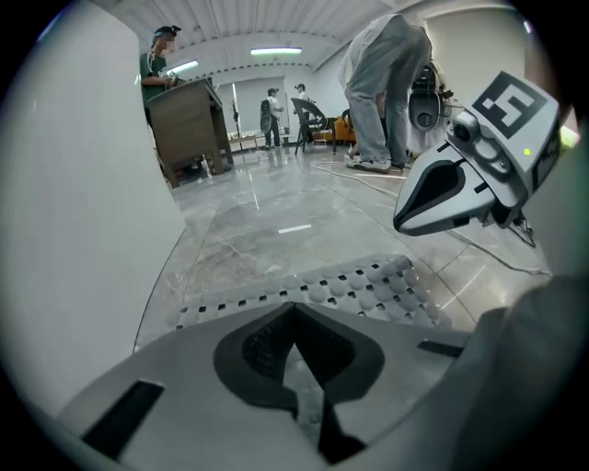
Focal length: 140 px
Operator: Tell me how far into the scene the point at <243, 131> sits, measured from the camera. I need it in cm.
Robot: 354.9
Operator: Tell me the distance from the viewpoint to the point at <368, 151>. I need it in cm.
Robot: 64.8
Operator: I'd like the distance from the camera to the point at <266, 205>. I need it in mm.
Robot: 403
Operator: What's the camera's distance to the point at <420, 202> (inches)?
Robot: 4.7
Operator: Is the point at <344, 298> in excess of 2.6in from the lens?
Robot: Yes
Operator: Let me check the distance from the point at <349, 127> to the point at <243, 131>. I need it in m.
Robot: 3.257
